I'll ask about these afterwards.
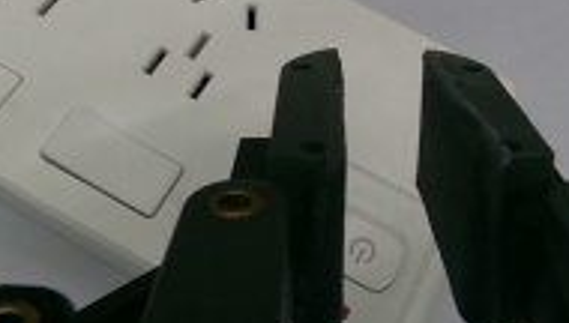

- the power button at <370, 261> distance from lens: 14.2 cm
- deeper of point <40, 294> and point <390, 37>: point <390, 37>
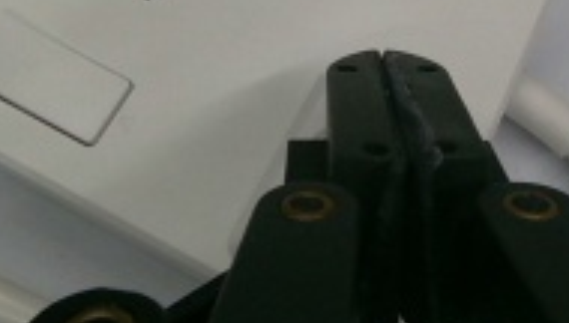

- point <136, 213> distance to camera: 11.3 cm
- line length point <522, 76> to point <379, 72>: 5.3 cm
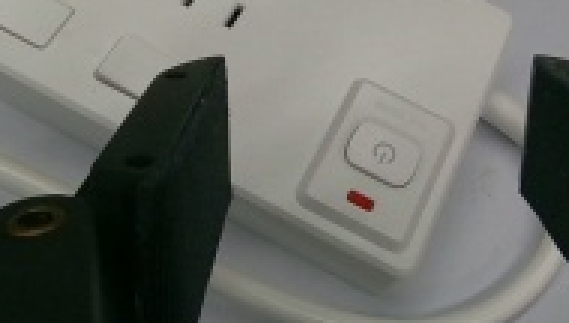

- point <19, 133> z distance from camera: 18.3 cm
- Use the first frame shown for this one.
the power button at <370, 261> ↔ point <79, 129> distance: 7.2 cm
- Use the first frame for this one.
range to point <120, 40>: 16.1 cm
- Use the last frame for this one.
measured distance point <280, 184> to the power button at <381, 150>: 2.6 cm
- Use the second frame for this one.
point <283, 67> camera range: 12.0 cm
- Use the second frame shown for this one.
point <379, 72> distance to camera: 9.5 cm
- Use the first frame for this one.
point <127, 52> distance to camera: 16.0 cm
